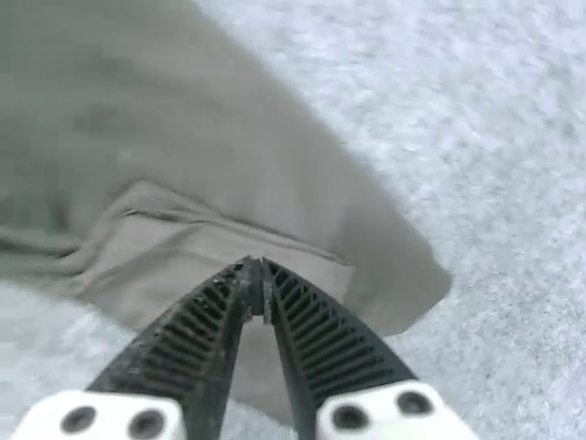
How far is the spot at (27,194) from me, looking through this camera, in centimetres?

19 cm

Which is nearer to us in this shot, the spot at (363,268) or the spot at (246,307)?

The spot at (246,307)

camera to the spot at (574,167) distance pls
Measure in centimetres.

22 cm

